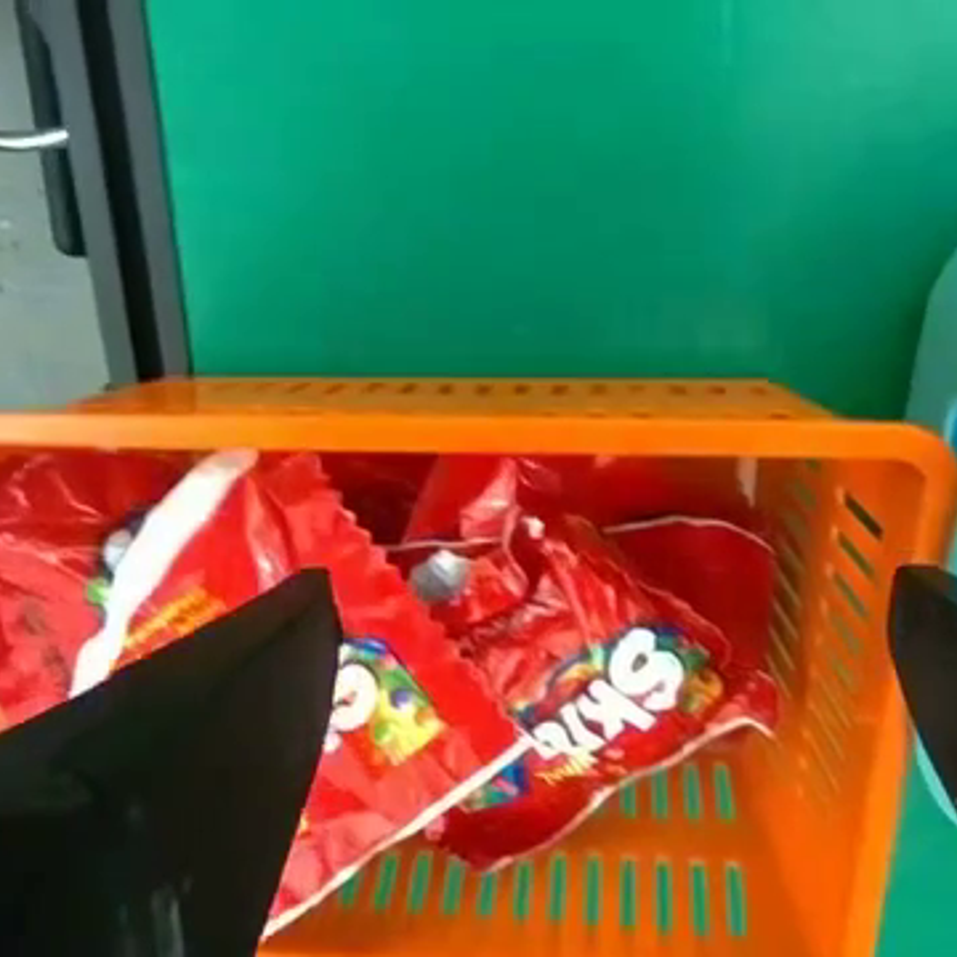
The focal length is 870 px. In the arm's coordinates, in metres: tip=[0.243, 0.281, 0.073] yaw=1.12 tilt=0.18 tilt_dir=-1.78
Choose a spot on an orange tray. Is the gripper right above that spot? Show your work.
Orange tray: at (732, 859)
Going straight down, the gripper lands at: (640, 478)
Offset right in the image ≈ 0.024 m
Offset up in the image ≈ -0.081 m
Image right, in the arm's axes = (cos(yaw), sin(yaw)) = (cos(1.12), sin(1.12)) = (0.436, 0.900)
Image up, in the arm's axes = (-sin(yaw), cos(yaw)) = (-0.900, 0.436)
Move = offset right · image right + offset up · image up = 0.024 · (0.436, 0.900) + (-0.081) · (-0.900, 0.436) = (0.083, -0.014) m
Target = tip + move = (0.243, 0.281) + (0.083, -0.014) = (0.326, 0.267) m
Distance to move = √(0.083² + (-0.014)²) = 0.084 m
Lined up (within 0.02 m)? 0.084 ≥ 0.02, so no
